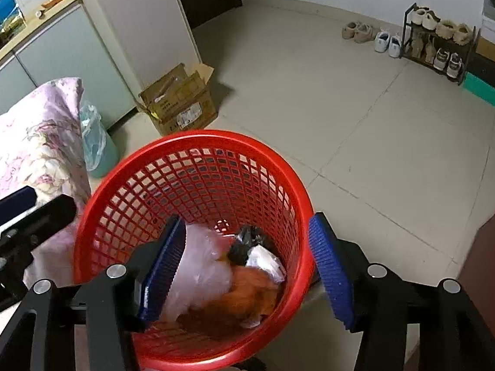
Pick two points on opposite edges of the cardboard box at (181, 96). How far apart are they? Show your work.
Real span ~ 29.7 cm
Endpoints: (143, 104), (209, 92)
Span in pixels = sqrt((209 - 143)**2 + (104 - 92)**2) = 67 px
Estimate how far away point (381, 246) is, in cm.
75.2
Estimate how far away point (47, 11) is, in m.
0.783
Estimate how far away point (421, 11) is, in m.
1.067
